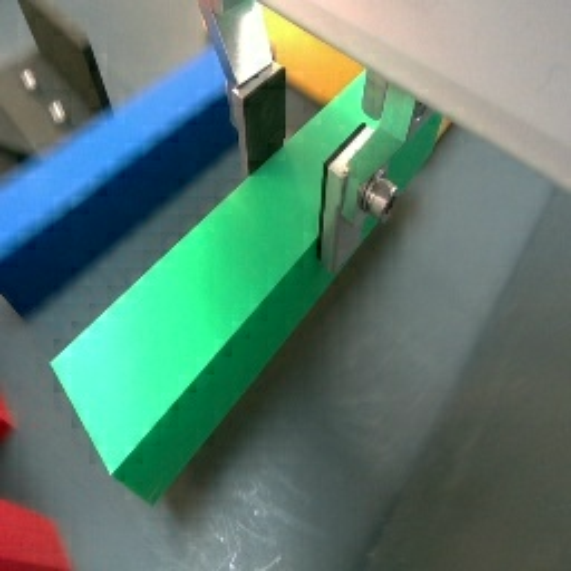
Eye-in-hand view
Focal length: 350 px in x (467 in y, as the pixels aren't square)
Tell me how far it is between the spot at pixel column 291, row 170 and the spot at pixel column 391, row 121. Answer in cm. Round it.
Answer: 6
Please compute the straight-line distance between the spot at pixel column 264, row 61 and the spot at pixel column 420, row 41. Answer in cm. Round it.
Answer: 10
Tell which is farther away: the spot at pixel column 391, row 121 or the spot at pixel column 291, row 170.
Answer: spot at pixel column 291, row 170
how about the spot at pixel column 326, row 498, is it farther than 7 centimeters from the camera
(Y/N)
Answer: Y.
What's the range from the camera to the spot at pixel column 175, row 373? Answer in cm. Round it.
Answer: 12
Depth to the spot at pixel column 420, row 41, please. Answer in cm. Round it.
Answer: 6
